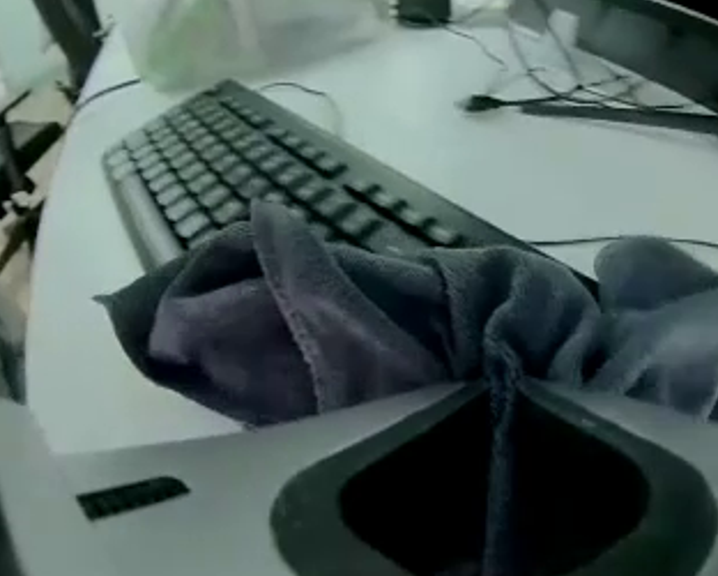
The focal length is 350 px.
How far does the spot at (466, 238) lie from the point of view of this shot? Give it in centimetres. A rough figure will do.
16 cm
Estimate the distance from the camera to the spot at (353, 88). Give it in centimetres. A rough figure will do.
32 cm
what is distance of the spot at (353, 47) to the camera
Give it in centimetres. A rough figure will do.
38 cm
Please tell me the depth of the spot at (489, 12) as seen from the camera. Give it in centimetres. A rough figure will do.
41 cm
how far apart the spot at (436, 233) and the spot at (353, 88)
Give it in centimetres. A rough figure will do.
24 cm
